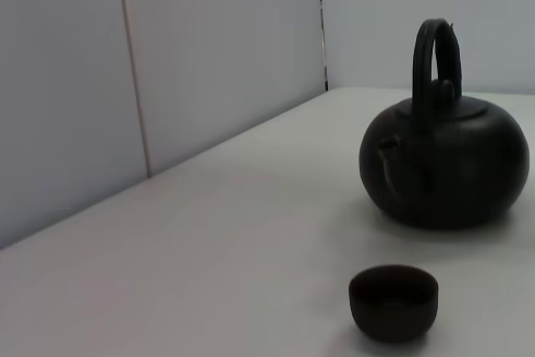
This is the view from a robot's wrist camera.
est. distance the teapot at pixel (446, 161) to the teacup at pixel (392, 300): 119 mm
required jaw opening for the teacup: 48 mm
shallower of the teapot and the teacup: The teacup
